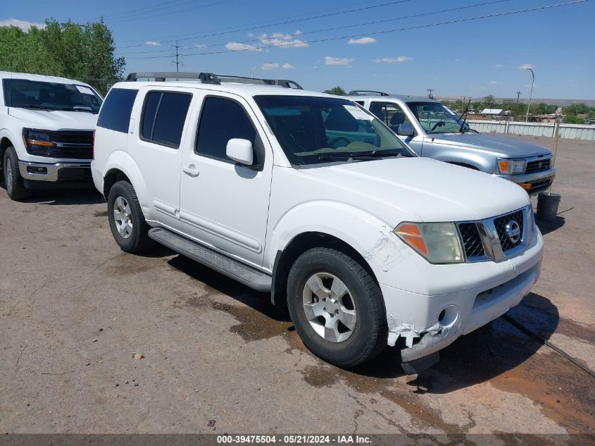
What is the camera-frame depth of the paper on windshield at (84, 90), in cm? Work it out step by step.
Edge pixels: (76, 88), (92, 92)
Real size across the line of sight ~ 33.9 cm
Size in the image = sqrt((92 - 76)**2 + (92 - 88)**2) = 16 px
Focal length ~ 490 px
Distance from the camera = focal length * real size / size in the image = 490 * 33.9 / 16 = 1038.2 cm
